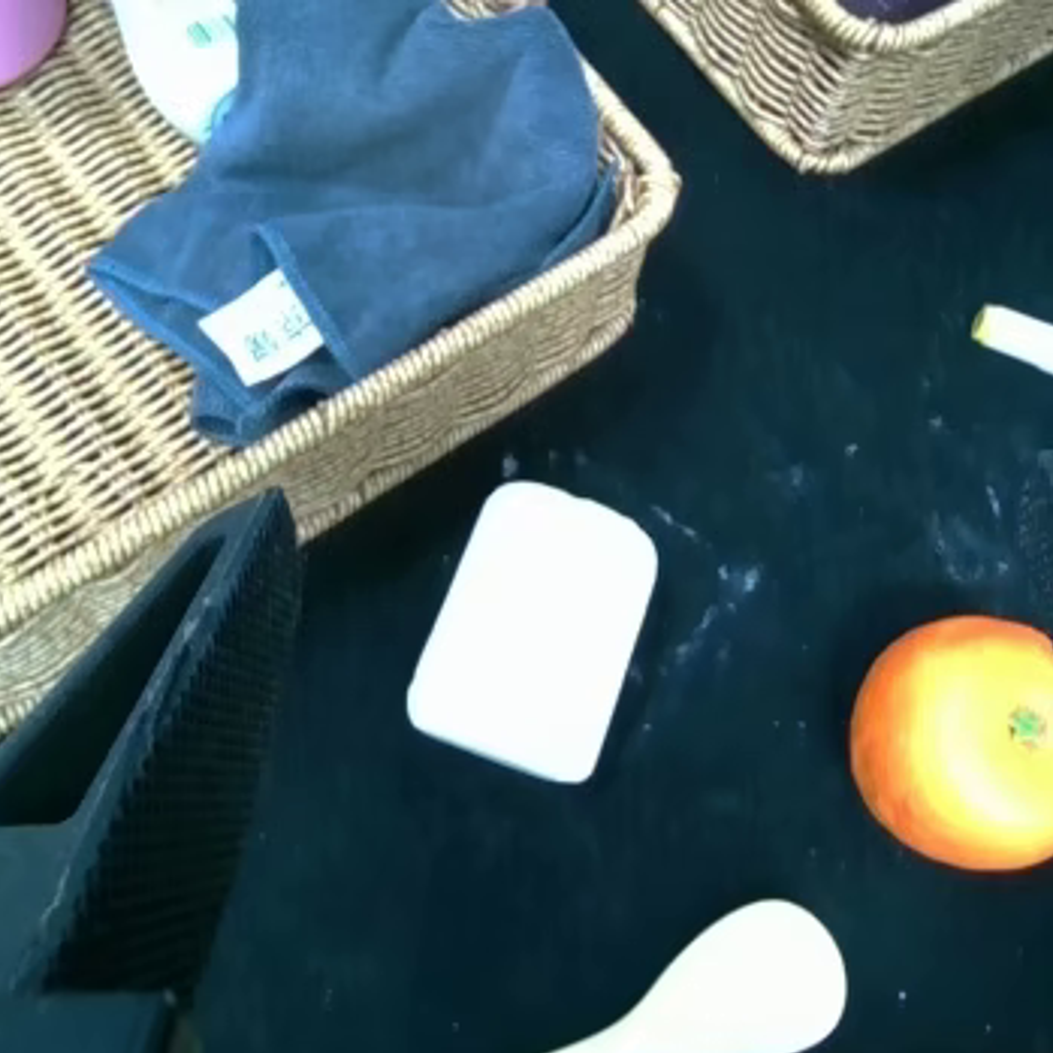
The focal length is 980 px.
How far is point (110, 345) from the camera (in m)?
0.325
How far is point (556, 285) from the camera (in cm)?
28.7
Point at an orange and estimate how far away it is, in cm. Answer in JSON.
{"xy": [982, 779], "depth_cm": 26.7}
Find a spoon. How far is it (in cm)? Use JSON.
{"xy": [740, 1006], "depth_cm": 27.8}
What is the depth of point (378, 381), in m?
0.269
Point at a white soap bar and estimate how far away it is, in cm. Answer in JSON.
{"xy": [541, 620], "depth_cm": 29.7}
